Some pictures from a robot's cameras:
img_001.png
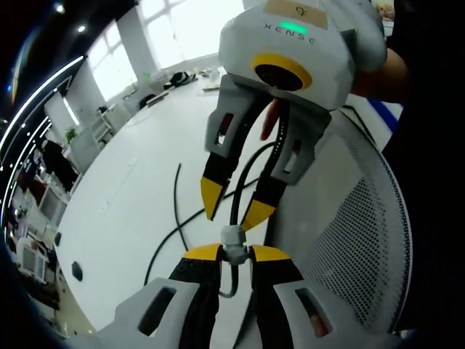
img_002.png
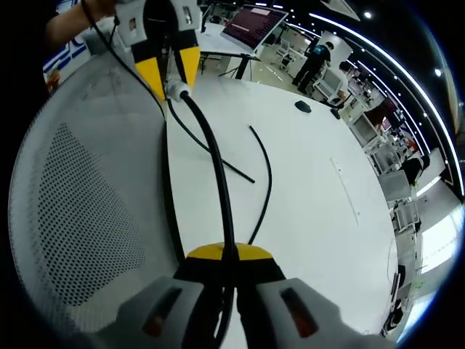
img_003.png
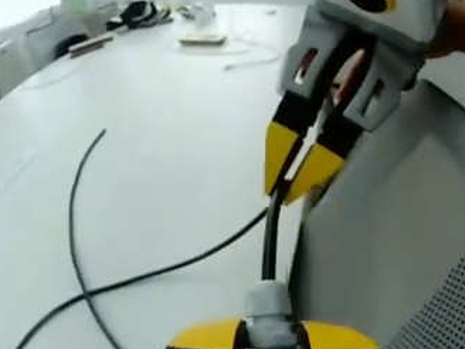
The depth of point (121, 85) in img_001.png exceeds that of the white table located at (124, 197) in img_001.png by 1716 mm.
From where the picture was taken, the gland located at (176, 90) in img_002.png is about 119 mm away.
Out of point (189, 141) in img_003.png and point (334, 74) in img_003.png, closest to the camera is point (334, 74) in img_003.png.
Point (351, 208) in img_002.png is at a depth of 429 mm.
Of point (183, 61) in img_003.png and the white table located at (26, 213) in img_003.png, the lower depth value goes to the white table located at (26, 213) in img_003.png.
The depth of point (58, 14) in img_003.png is 2323 mm.
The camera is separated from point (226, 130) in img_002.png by 400 mm.
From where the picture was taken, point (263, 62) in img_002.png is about 3317 mm away.
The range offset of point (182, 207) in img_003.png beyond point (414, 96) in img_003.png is 192 mm.
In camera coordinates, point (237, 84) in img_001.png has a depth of 98 mm.
